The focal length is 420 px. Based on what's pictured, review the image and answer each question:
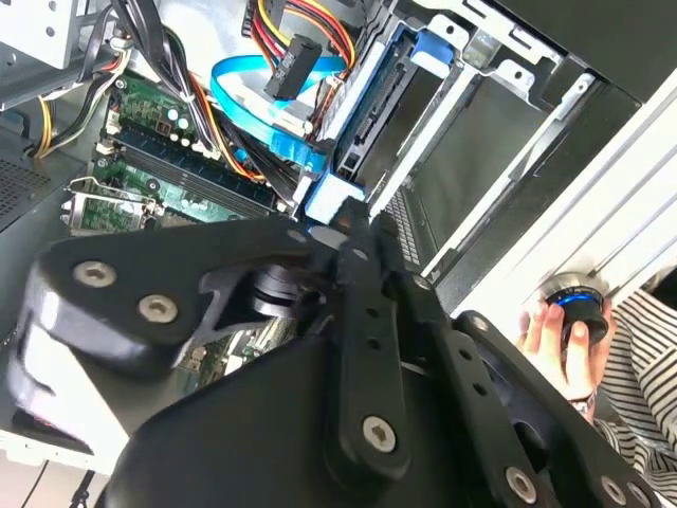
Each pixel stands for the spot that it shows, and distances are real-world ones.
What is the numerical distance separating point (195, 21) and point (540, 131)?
0.260 meters

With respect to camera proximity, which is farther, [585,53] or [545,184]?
[545,184]

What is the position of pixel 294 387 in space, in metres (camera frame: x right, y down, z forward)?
(-0.007, 0.024, 0.073)

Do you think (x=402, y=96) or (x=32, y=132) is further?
(x=32, y=132)

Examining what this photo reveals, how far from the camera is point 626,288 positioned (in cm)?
44.7

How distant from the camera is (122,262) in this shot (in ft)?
0.249

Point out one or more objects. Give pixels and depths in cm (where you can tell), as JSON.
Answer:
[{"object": "disk", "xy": [336, 197]}, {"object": "round button", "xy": [577, 297], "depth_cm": 42.1}]

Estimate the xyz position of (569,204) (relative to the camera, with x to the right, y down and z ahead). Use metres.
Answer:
(0.219, -0.044, 0.392)

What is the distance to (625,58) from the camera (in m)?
0.158

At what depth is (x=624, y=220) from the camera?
1.315 feet

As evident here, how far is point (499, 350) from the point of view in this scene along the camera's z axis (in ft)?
0.355

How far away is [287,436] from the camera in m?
0.064

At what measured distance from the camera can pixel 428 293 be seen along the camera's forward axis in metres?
0.121

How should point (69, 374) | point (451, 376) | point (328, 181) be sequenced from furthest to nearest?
point (328, 181) → point (451, 376) → point (69, 374)

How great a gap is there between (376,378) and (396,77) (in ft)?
0.489

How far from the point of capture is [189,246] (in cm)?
8.9

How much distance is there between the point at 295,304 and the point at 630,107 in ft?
0.527

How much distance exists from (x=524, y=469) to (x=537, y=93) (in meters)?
0.157
